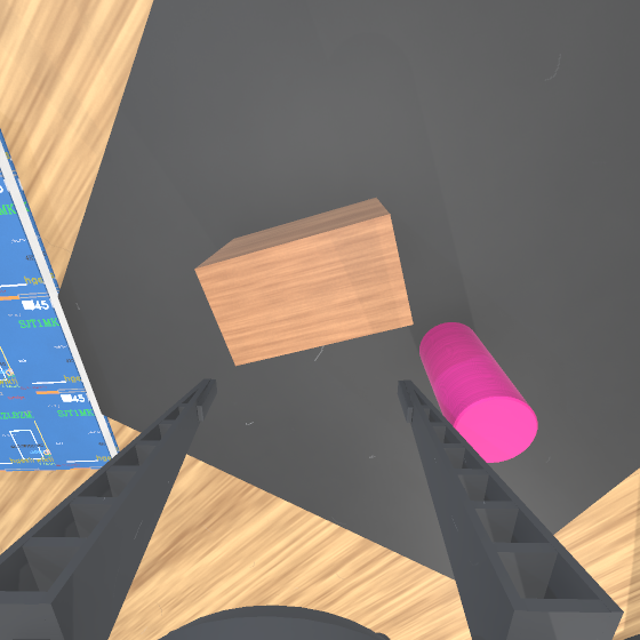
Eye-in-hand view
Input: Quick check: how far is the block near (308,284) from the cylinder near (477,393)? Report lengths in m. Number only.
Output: 0.080
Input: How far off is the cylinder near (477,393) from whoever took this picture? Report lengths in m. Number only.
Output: 0.151
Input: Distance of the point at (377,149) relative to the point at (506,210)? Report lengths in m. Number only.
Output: 0.070
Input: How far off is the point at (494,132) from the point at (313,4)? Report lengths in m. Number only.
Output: 0.095
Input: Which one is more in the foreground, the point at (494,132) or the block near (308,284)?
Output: block near (308,284)
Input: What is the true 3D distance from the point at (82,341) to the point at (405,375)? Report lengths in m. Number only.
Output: 0.194
